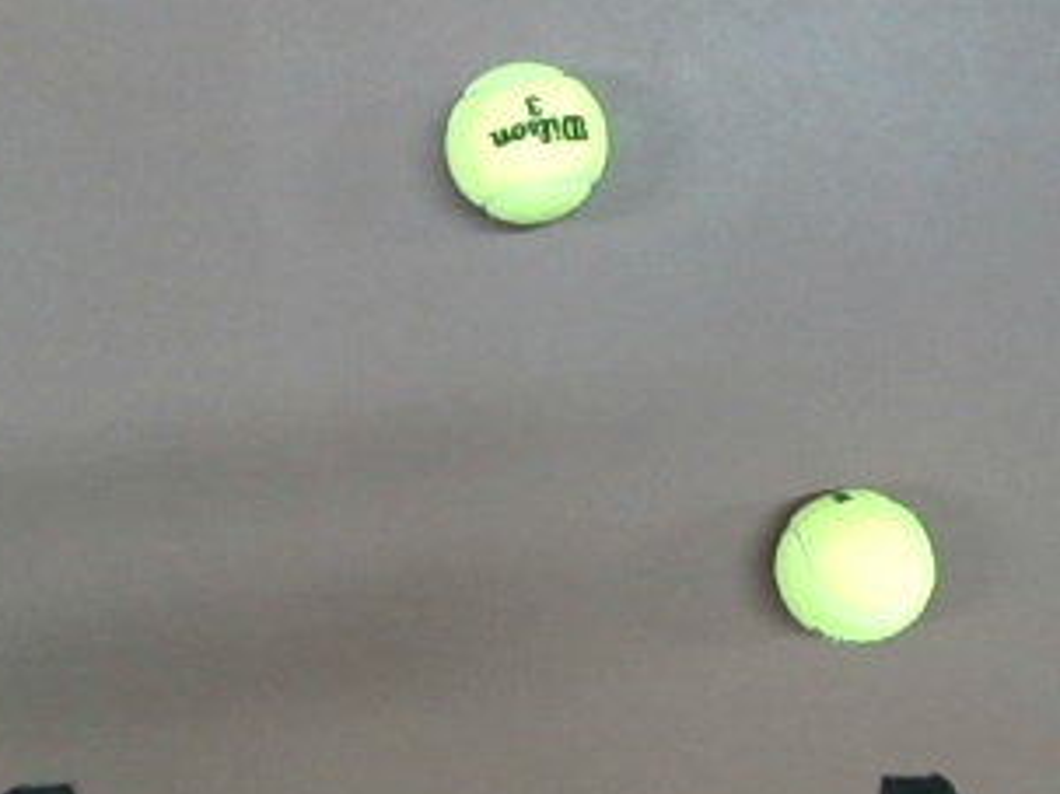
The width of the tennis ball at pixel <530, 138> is 67 millimetres.
